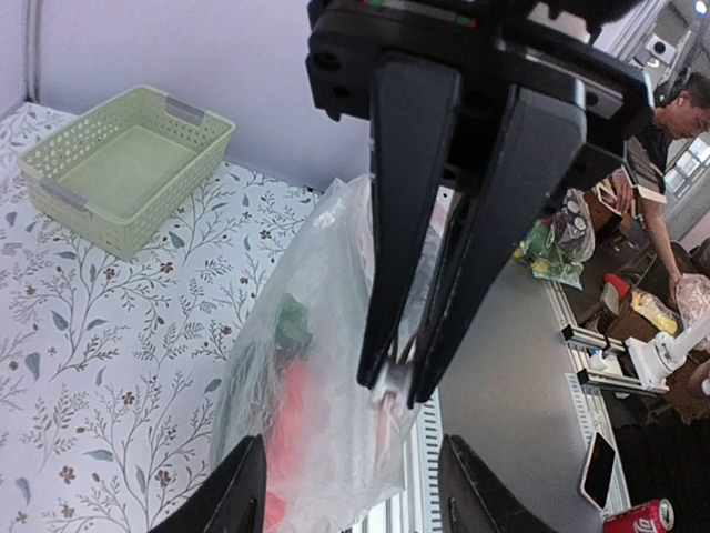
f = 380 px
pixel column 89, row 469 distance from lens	258 millimeters.
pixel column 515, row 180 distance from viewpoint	74 millimeters.
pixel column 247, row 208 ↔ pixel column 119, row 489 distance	437 millimeters.
